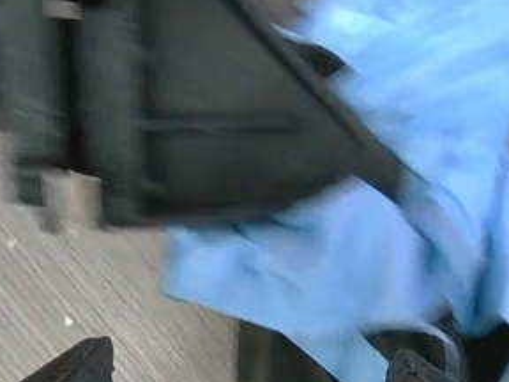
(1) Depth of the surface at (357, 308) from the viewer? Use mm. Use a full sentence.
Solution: In camera coordinates, the surface at (357, 308) has a depth of 167 mm.
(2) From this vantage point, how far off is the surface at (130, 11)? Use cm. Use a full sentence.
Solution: In this image, the depth of the surface at (130, 11) is roughly 14.8 cm.
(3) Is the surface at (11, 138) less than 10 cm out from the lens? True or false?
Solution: false
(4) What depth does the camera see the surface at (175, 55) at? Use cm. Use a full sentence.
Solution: From the viewpoint of this photo, the surface at (175, 55) is 16.6 cm away.
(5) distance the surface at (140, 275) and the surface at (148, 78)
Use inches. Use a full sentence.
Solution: The segment joining the surface at (140, 275) and the surface at (148, 78) has a length of 4.0 in.
